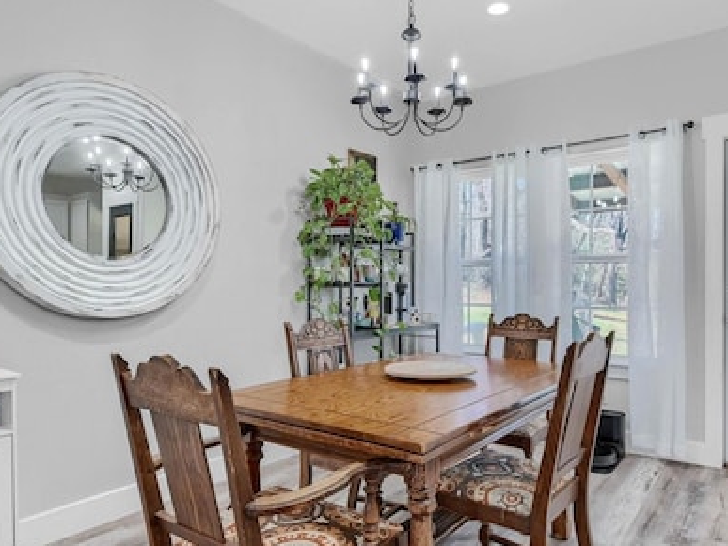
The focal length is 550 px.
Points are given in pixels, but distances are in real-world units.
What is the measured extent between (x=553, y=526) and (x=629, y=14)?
283 cm

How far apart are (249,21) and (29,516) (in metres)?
2.85

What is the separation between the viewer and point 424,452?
1.33 meters

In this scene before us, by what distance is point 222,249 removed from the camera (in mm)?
3198

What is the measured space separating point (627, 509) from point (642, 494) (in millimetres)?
249

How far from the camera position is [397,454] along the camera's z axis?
1.37 m

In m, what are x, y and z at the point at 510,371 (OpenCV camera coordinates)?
(0.64, 0.43, 2.33)

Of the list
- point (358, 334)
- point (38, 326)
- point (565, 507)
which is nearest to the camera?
point (565, 507)

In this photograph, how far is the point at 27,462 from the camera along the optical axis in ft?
7.95

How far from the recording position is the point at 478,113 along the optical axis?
4.29m

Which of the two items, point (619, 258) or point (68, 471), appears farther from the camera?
point (619, 258)

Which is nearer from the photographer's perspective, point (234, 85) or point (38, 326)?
point (38, 326)

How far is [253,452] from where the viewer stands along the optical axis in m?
1.89

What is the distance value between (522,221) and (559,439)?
260 cm

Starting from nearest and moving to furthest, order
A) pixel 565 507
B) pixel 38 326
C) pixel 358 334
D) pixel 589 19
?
pixel 565 507 < pixel 38 326 < pixel 589 19 < pixel 358 334

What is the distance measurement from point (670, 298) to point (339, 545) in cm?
280

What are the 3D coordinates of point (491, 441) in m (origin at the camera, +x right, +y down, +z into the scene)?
(0.42, 0.54, 1.72)

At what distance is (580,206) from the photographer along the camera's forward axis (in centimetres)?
386

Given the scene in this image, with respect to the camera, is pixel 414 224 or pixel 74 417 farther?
pixel 414 224

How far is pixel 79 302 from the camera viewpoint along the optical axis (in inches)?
100.0

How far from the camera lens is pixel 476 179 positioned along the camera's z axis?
14.4 feet

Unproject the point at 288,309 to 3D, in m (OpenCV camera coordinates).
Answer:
(-0.48, 0.24, 3.60)

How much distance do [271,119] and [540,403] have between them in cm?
247
